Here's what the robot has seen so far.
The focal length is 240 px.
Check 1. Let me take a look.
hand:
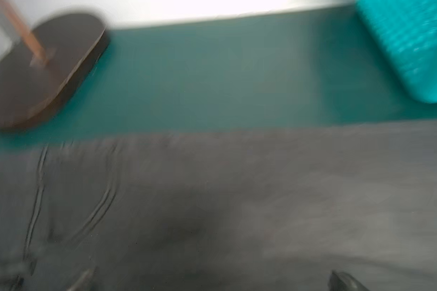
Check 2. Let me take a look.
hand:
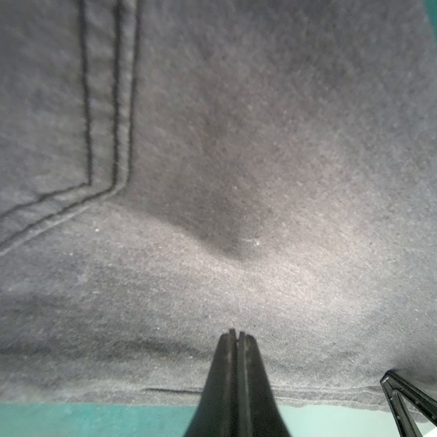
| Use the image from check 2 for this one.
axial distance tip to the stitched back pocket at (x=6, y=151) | 0.3in. |
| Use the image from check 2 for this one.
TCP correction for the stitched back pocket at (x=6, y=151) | Left: 2.6in / up: 2.8in. |
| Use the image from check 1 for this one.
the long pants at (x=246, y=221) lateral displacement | Right: 0.9in. |
